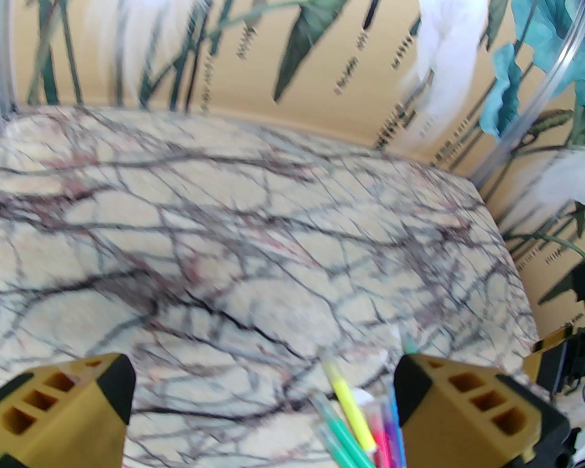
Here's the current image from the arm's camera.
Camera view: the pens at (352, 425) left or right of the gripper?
right
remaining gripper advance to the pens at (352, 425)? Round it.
0.06m
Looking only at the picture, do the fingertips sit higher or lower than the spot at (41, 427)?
higher
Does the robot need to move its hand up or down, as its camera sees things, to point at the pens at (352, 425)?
down
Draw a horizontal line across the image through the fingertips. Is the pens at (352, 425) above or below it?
below
